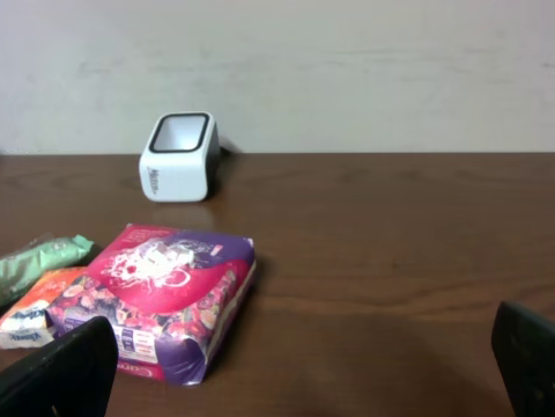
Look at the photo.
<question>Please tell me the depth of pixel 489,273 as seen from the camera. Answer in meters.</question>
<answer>Somewhere near 0.333 m.</answer>
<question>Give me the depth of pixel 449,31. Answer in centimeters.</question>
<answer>The camera is 47.9 cm from pixel 449,31.</answer>
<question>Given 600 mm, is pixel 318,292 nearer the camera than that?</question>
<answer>Yes.</answer>
